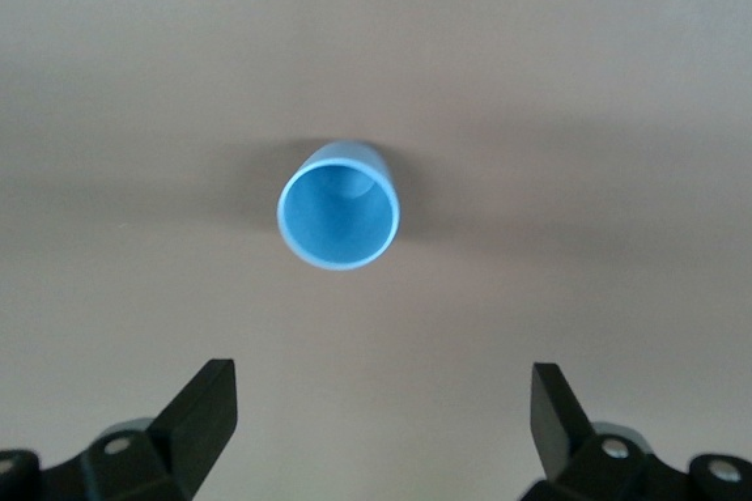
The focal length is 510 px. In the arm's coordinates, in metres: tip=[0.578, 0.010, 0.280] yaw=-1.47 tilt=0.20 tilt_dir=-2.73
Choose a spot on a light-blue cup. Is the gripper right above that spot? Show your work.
Light-blue cup: pixel (338, 212)
Spot straight below the gripper: (385, 196)
Error right in the picture ≈ -0.040 m
Error up in the picture ≈ -0.037 m
Picture right, in the arm's axes = (cos(yaw), sin(yaw)) = (cos(-1.47), sin(-1.47)) = (0.101, -0.995)
Picture up, in the arm's axes = (-sin(yaw), cos(yaw)) = (0.995, 0.101)
Move = error right × picture right + error up × picture up = -0.040 × (0.101, -0.995) + (-0.037) × (0.995, 0.101) = (-0.041, 0.036) m
Goal = tip + move = (0.578, 0.010) + (-0.041, 0.036) = (0.537, 0.046) m
Distance to move = √((-0.041)² + 0.036²) = 0.055 m
Lined up (within 0.02 m)? 0.055 ≥ 0.02, so no
